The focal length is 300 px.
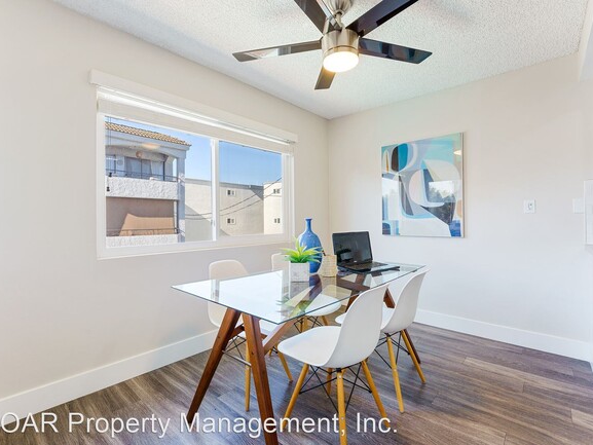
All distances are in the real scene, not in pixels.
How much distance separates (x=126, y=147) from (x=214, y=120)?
75 centimetres

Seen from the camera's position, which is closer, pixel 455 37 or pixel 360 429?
pixel 360 429

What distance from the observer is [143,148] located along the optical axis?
94.0 inches

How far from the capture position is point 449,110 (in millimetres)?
2965

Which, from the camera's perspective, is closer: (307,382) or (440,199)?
(307,382)

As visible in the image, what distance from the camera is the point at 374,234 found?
11.6 feet

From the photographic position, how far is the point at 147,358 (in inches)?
89.8

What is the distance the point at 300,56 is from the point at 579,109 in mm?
2245

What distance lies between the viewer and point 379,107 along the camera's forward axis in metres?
3.45

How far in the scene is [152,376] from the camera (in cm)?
222

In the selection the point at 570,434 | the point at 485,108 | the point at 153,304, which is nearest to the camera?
the point at 570,434

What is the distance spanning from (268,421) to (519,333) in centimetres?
241

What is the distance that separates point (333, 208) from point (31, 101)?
3.00 m

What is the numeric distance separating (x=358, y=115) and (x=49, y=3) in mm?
2868

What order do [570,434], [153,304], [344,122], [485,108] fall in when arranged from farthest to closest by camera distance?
[344,122] > [485,108] > [153,304] > [570,434]

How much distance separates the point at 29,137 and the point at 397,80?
9.17 ft

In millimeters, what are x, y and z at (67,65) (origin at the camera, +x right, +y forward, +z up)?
(-1426, 1934, 981)

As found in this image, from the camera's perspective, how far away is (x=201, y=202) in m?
2.75

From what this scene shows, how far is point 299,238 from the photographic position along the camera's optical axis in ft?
7.00

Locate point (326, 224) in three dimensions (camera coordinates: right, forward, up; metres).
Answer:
(0.39, 3.96, -0.03)

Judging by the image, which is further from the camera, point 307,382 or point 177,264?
point 177,264

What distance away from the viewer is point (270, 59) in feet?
8.08

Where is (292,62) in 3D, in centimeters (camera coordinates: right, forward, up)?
(-3, 251, 133)
